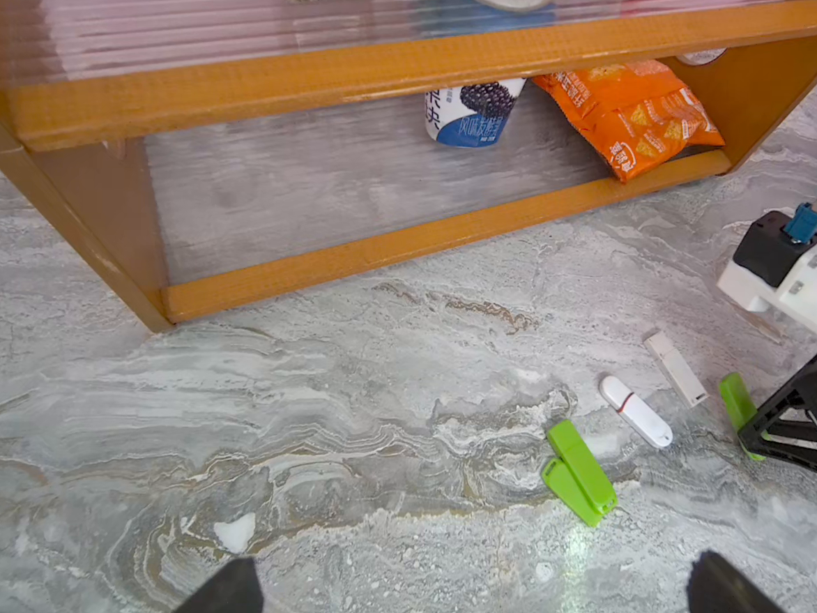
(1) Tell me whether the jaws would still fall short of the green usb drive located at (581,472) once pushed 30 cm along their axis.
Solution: Nope
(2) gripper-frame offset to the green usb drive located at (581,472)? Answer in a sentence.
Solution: The gripper should go 7 cm to the right, 13 cm down and 16 cm forward.
